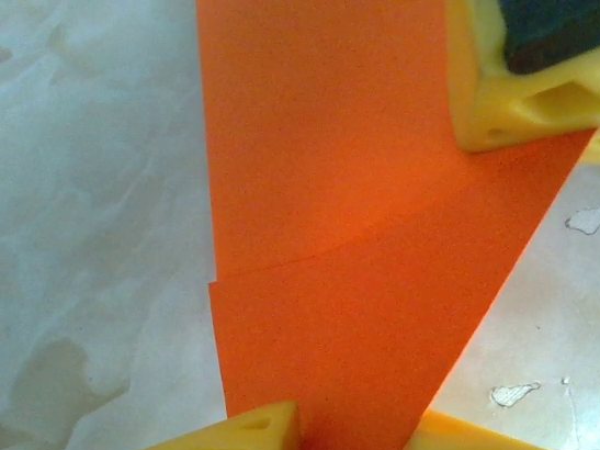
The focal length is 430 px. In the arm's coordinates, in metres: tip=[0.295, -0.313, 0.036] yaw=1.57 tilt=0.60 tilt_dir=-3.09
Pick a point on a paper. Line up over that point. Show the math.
Paper: pixel (351, 220)
Where the gripper would land: (347, 424)
Error right in the image ≈ 0.000 m
Error up in the image ≈ 0.048 m
Image right, in the arm's axes = (cos(yaw), sin(yaw)) = (cos(1.57), sin(1.57)) = (0.001, 1.000)
Image up, in the arm's axes = (-sin(yaw), cos(yaw)) = (-1.000, 0.001)
Move = error right · image right + error up · image up = 0.000 · (0.001, 1.000) + 0.048 · (-1.000, 0.001) = (-0.048, 0.000) m
Goal = tip + move = (0.295, -0.313) + (-0.048, 0.000) = (0.247, -0.313) m
Length of the move = √((-0.048)² + 0.000²) = 0.048 m
Lined up before moving (within 0.02 m)? 0.048 ≥ 0.02, so no
